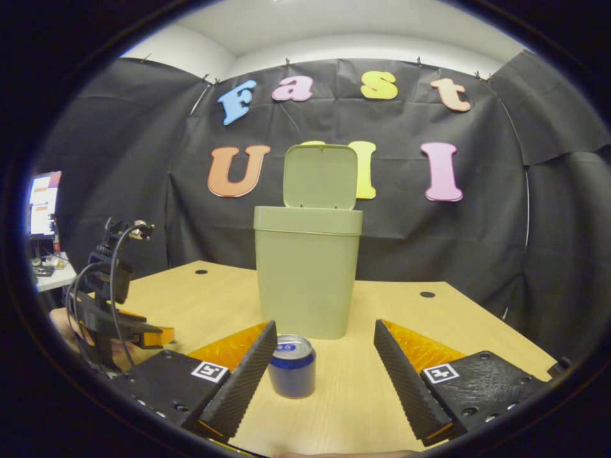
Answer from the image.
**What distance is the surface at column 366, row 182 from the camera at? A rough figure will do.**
~80 cm

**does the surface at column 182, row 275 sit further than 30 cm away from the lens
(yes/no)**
yes

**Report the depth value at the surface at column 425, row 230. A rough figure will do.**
~72 cm

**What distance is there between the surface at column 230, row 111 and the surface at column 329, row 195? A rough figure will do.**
~94 cm

